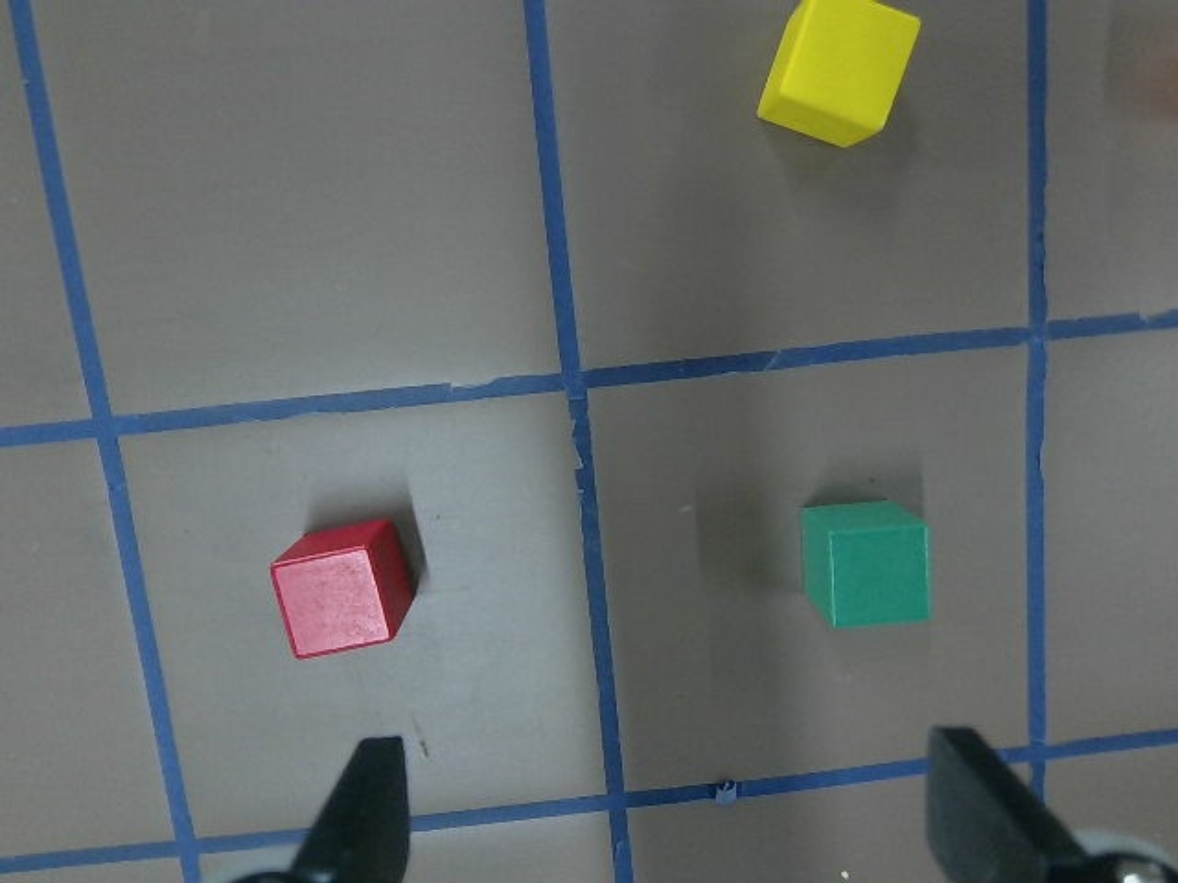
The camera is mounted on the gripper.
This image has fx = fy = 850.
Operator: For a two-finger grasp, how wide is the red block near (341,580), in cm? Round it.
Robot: ~7 cm
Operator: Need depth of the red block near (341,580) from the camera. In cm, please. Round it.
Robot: ~40 cm
